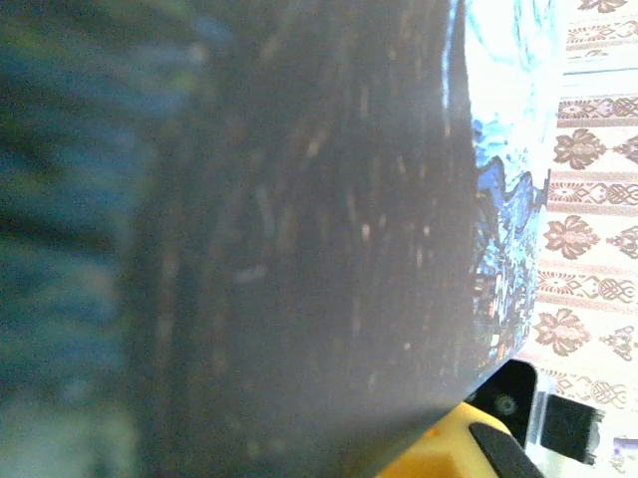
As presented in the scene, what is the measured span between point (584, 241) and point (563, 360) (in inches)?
6.98

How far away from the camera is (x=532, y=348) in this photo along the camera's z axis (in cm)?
56.4

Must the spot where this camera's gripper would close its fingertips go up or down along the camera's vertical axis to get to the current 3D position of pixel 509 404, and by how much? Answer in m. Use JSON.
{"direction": "down", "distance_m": 0.039}

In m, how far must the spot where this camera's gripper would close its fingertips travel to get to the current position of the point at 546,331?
0.579

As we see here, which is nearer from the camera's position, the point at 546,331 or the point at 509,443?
the point at 509,443

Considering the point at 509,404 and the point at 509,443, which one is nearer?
the point at 509,443

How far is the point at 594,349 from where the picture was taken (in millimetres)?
534

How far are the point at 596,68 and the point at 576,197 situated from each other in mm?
202

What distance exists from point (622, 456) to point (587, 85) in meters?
0.535

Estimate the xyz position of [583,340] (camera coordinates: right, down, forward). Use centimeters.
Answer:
(36.8, 14.2, 54.1)

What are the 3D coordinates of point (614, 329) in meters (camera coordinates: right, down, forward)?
(0.403, 0.124, 0.530)

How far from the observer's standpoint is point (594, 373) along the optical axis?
1.733 ft

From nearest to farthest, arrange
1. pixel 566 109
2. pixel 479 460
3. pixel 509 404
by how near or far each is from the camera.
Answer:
pixel 479 460 < pixel 509 404 < pixel 566 109

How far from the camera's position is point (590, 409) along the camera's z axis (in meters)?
0.161

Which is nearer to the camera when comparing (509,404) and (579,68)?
(509,404)

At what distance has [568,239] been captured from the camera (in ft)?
1.897

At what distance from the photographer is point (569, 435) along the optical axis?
0.160 meters

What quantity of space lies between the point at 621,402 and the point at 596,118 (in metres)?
0.418

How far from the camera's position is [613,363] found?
0.522 m

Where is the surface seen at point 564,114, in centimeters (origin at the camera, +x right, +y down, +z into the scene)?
(39.1, -20.3, 62.0)

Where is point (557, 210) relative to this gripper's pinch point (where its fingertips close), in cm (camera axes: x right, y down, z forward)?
(36.1, -7.9, 49.9)

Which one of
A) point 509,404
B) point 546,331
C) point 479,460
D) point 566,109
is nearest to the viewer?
point 479,460

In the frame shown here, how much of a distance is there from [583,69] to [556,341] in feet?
1.374

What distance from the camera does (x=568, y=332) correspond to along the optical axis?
55.1cm

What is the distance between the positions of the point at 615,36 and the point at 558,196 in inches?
9.12

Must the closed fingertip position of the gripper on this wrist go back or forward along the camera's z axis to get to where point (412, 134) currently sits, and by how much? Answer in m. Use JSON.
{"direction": "back", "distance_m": 0.037}

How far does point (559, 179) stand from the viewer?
1.976 ft
